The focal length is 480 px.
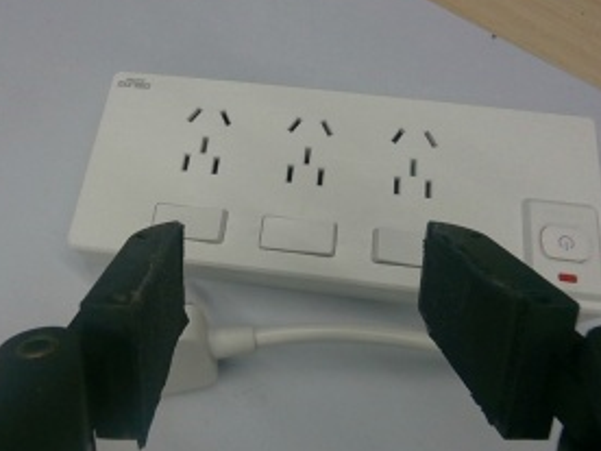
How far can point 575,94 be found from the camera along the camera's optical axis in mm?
244

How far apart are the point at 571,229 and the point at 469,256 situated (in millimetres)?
127

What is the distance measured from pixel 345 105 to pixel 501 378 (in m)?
0.15

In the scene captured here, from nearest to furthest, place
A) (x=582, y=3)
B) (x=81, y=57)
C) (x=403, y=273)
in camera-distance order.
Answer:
(x=403, y=273) → (x=81, y=57) → (x=582, y=3)

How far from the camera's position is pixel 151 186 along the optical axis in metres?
0.19

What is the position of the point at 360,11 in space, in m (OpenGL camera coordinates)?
(0.032, 0.115, -0.258)

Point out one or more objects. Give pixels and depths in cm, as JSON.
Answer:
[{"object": "white plug", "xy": [192, 345], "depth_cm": 16.3}, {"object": "strip", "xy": [345, 173], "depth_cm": 19.7}]

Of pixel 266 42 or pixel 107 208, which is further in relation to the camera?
pixel 266 42

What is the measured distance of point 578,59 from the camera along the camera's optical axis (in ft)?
0.91

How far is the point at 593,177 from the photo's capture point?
20.0cm

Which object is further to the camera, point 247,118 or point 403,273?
point 247,118

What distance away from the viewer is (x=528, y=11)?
0.29 m

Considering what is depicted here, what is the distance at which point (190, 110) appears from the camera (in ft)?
0.67

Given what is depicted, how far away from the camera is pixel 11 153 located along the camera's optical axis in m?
0.22

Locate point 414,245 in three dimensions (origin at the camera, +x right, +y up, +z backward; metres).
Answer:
(0.043, -0.008, -0.186)

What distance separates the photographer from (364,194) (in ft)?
0.64

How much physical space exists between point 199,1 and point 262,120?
10.3 cm

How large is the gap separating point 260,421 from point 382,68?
17.8 centimetres
